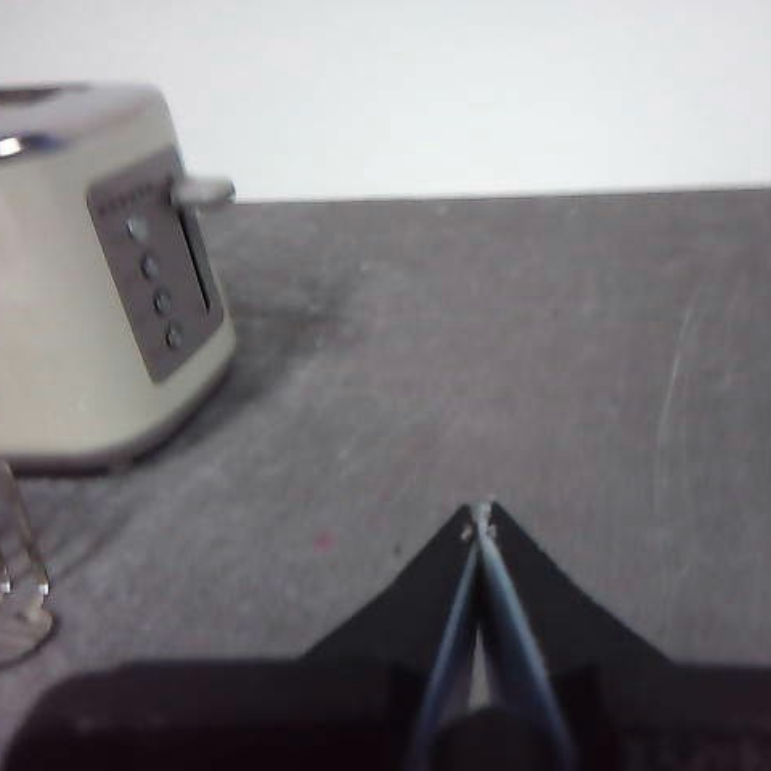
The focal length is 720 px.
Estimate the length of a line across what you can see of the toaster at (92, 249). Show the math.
Actual size ≈ 19.7 cm
Endpoints: (89, 85), (98, 467)
Size in pixels = √((98 − 89)² + (467 − 85)²) = 382 px
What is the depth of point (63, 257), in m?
0.330
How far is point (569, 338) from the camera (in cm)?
49.0
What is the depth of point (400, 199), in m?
0.784
